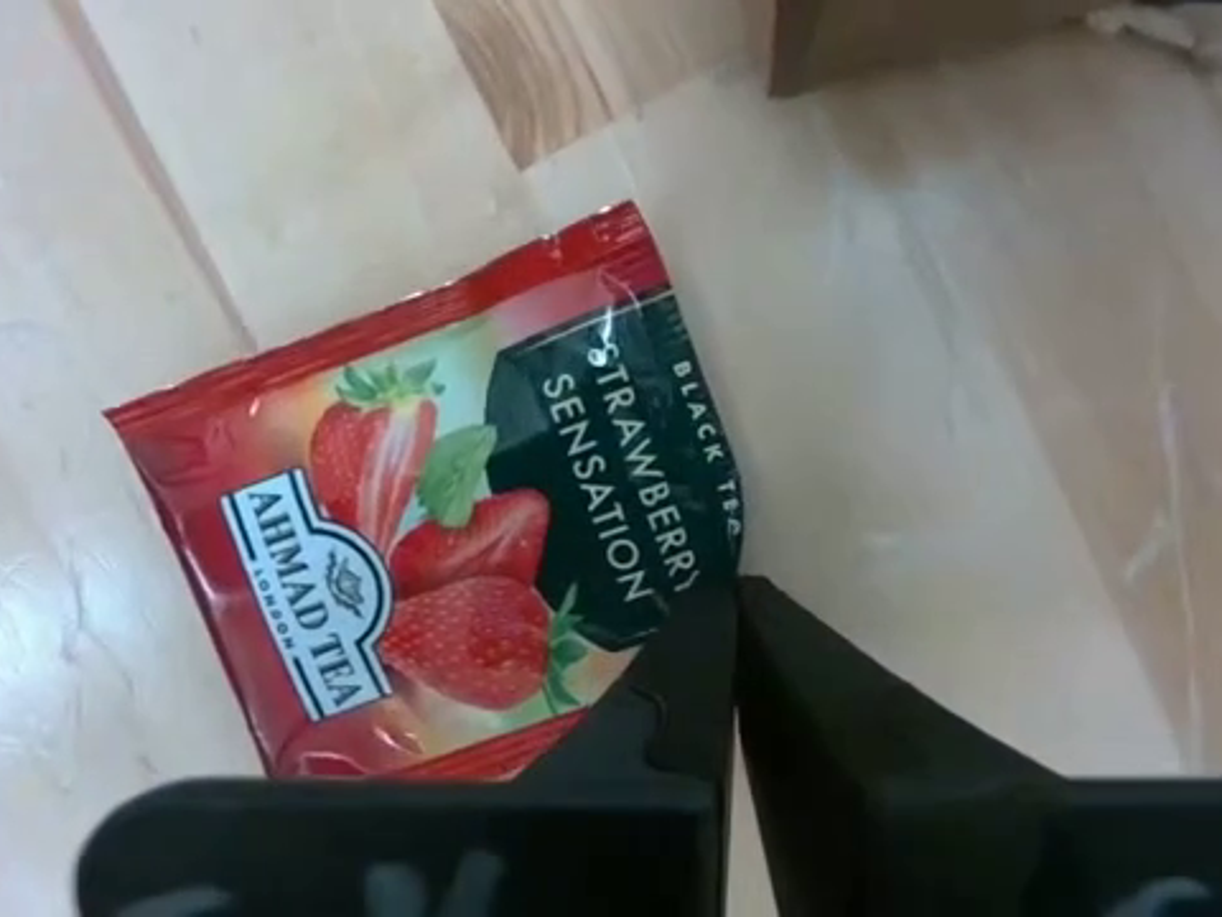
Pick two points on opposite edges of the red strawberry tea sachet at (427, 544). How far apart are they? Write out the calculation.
Real size ≈ 6.8 cm
Opposite edges: (212, 632), (720, 427)
Apparent size = √((720 - 212)² + (632 - 427)²) = 548 px
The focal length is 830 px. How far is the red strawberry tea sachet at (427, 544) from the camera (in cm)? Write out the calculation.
Distance = focal length · real size / apparent size = 830 · 6.8 / 548 = 10.3 cm
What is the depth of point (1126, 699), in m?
0.10
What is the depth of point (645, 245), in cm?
9.5
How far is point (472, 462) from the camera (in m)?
0.10
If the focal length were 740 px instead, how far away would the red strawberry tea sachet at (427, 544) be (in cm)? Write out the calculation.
Distance = focal length · real size / apparent size = 740 · 6.8 / 548 = 9.2 cm
